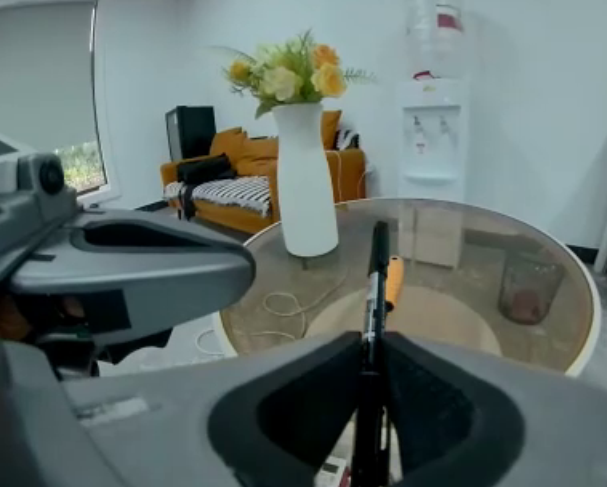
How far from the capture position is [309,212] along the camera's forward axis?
1.258 feet

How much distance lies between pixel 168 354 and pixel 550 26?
2094 mm

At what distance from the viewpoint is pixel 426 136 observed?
0.848 meters

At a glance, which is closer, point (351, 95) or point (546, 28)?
point (546, 28)

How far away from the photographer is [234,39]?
183.9cm

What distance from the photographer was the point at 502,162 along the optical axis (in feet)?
2.850

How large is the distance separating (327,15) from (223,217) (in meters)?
1.462

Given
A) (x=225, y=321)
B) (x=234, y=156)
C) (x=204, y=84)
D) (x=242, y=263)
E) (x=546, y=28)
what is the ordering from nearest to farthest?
(x=242, y=263) → (x=225, y=321) → (x=546, y=28) → (x=234, y=156) → (x=204, y=84)

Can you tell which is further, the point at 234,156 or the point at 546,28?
the point at 234,156

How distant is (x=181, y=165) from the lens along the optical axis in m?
1.746

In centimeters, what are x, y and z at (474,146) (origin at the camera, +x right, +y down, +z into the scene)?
(83.8, -48.0, 93.6)

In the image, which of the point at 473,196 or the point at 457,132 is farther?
the point at 473,196

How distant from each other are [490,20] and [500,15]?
0.180 ft

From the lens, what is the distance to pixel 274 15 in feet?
4.759

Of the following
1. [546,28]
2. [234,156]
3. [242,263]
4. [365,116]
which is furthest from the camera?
[234,156]

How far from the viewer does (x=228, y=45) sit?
75.67 inches

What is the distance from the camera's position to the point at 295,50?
27.5cm

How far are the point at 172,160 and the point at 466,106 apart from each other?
2.857m

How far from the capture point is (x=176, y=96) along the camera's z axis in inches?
105.71

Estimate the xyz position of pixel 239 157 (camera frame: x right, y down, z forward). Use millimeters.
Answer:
(-536, -670, 1916)

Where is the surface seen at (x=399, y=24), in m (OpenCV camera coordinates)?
(0.446, -1.187, 0.922)

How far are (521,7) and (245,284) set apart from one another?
1.491 meters

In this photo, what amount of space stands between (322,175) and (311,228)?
0.285 feet
